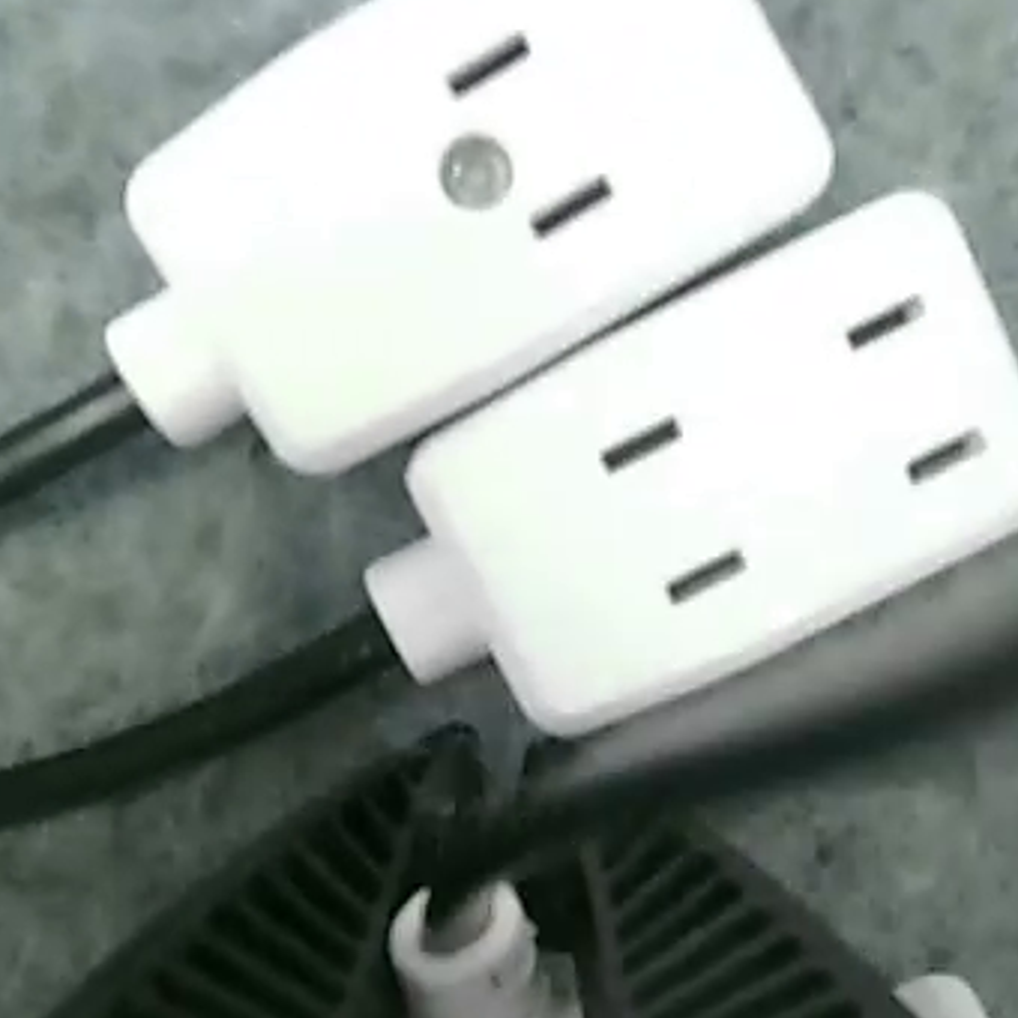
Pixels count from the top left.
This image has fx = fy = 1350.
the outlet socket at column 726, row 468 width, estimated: 0.029 m
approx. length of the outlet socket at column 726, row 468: 0.046 m
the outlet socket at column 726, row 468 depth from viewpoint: 0.106 m
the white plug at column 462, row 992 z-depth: 0.106 m
